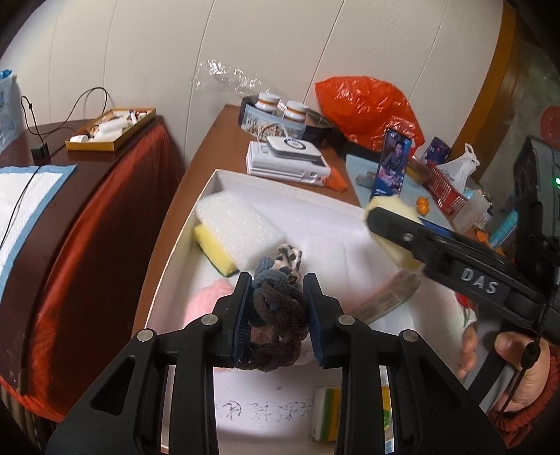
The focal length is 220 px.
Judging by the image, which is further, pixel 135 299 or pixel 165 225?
pixel 135 299

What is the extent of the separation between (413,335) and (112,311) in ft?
1.741

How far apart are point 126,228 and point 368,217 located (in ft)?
1.729

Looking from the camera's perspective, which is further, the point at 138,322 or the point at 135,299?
the point at 135,299

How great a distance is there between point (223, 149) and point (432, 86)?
0.870 metres

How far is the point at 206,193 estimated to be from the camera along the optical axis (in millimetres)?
254

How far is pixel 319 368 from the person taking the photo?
0.172m

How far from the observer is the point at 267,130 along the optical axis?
465 mm

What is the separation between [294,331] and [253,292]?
0.027 meters

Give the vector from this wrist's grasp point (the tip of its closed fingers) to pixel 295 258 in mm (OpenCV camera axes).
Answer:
(16, -8, 60)

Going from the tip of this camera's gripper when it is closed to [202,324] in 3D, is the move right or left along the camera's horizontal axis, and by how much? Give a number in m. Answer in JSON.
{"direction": "left", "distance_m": 0.028}

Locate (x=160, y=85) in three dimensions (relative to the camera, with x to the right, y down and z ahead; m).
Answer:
(-0.407, -0.498, 0.546)

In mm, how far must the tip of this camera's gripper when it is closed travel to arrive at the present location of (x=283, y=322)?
42

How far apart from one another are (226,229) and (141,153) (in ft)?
1.612

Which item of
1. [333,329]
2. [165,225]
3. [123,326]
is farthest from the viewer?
[123,326]

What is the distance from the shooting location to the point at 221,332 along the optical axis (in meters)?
0.073

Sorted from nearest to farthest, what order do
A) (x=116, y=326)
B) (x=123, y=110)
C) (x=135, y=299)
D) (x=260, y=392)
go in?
(x=260, y=392) < (x=116, y=326) < (x=135, y=299) < (x=123, y=110)

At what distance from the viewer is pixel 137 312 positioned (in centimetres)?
15.2

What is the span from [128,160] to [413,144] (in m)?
0.795

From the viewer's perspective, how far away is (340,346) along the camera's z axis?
67 millimetres

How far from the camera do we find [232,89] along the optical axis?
525 mm

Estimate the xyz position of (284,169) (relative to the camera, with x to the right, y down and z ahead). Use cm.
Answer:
(1.2, -10.1, 35.9)

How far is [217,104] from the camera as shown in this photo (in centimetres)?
63.7

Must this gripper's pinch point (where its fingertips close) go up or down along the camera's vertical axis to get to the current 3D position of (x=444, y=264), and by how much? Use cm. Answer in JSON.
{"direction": "up", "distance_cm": 1.7}

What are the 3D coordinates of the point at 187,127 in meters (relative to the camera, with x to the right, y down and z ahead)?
(-0.331, -0.371, 0.685)

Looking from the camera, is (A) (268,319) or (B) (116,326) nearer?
(A) (268,319)

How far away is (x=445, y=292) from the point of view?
0.302 metres
